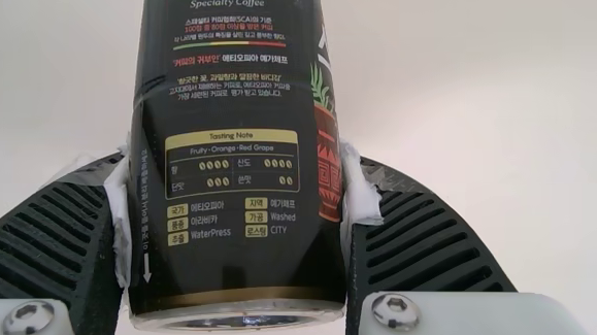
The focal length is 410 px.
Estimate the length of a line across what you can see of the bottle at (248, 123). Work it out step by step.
Physical span ≈ 5.3 cm
Edge pixels: (132, 125), (335, 123)
Span in pixels = √((335 - 132)² + (125 - 123)²) = 203 px
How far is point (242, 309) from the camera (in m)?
0.086
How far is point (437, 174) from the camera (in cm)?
23.3
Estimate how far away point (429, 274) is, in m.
0.076
